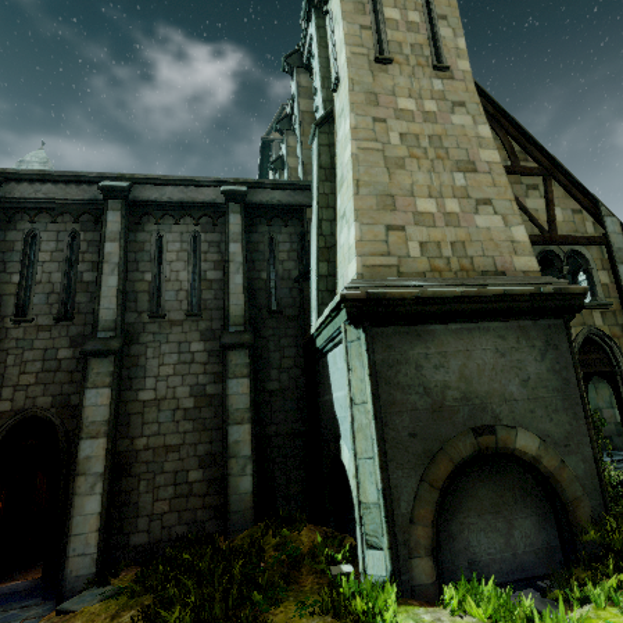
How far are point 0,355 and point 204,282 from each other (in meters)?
5.15

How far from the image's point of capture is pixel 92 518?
10444 millimetres

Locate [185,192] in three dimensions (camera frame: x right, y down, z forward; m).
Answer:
(-3.71, -3.63, 13.47)

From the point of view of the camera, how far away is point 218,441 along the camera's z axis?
39.4ft

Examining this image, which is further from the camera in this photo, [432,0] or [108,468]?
[432,0]

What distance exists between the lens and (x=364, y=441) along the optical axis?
7.74 metres

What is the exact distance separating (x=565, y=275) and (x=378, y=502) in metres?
9.36

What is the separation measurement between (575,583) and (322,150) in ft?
34.2

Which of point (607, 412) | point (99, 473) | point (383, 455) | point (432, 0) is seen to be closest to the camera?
point (383, 455)

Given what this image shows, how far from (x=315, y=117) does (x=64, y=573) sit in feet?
45.3

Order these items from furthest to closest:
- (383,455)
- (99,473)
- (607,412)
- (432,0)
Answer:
(607,412), (432,0), (99,473), (383,455)

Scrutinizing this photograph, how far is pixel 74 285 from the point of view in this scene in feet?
41.3

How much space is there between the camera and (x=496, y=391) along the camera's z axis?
325 inches

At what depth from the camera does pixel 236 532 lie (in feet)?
35.1

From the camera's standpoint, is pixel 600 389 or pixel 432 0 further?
pixel 600 389

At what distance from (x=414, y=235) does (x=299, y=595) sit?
272 inches

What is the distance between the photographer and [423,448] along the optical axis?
7806 mm

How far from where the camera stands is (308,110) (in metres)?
14.9

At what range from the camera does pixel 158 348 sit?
12511 mm

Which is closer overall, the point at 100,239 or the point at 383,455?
the point at 383,455

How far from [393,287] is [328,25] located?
29.1ft

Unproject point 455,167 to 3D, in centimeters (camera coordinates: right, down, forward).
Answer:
(347, -347, 1009)

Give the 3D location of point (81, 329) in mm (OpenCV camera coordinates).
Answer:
(-5975, 403, 12375)
